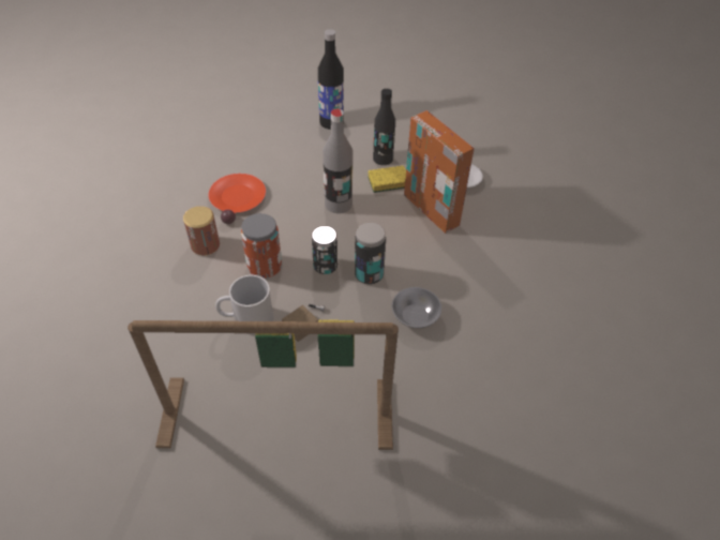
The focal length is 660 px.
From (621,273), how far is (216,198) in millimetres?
1075

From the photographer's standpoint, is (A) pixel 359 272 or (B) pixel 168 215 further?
(B) pixel 168 215

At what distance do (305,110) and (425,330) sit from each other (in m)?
0.891

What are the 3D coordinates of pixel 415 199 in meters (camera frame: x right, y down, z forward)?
(0.149, -0.190, 1.788)

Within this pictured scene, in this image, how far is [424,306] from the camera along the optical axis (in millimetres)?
1575

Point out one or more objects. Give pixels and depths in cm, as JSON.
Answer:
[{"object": "bowl", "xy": [416, 308], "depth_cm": 157.4}, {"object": "plate", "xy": [237, 192], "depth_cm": 182.1}, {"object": "mug", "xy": [249, 296], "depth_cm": 155.0}, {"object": "bottle", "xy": [330, 81], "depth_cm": 188.0}]

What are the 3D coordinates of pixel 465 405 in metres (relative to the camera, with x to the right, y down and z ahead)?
(0.226, 0.290, 1.414)

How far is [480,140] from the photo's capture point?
1.986 meters

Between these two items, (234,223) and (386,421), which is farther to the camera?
(234,223)

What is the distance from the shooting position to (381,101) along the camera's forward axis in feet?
5.786

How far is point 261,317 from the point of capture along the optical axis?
148.8cm

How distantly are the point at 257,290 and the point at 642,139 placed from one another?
1.269 meters

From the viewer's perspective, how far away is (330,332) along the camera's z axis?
1146 mm

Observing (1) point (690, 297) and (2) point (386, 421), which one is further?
(1) point (690, 297)

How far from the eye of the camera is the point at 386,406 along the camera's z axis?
1348mm

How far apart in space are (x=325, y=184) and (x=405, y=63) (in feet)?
2.448

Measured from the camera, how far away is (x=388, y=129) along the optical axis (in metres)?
1.809

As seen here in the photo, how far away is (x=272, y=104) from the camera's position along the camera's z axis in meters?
2.087
